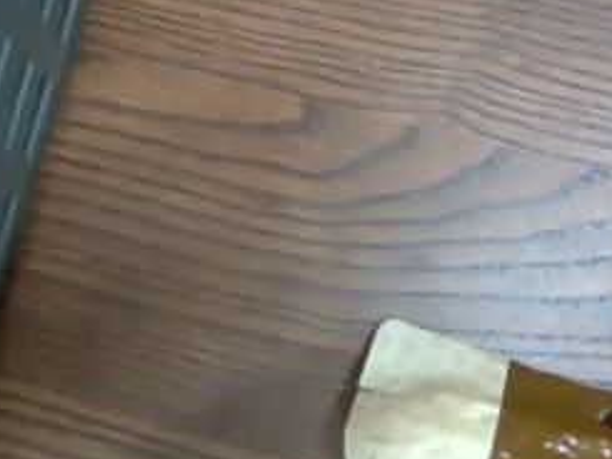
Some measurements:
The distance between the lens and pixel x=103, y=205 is 11.2 inches.
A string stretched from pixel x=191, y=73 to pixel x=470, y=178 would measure 4.0 inches.
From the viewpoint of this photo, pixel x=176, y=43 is 11.3 inches away.
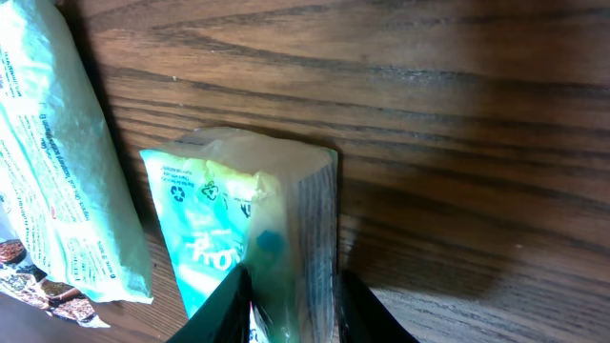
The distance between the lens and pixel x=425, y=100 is 2.7 inches.
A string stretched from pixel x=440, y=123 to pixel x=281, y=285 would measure 2.1 inches.
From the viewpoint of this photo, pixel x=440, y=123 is 2.7 inches away.
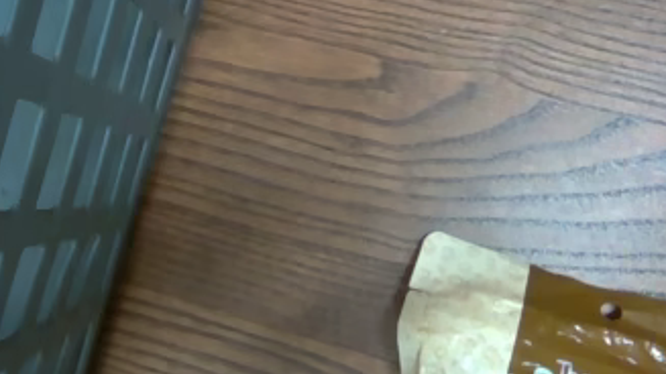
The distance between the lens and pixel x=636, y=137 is 10.7 inches.
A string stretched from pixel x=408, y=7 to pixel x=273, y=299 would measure 5.4 inches.
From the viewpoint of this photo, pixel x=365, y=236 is 11.1 inches away.
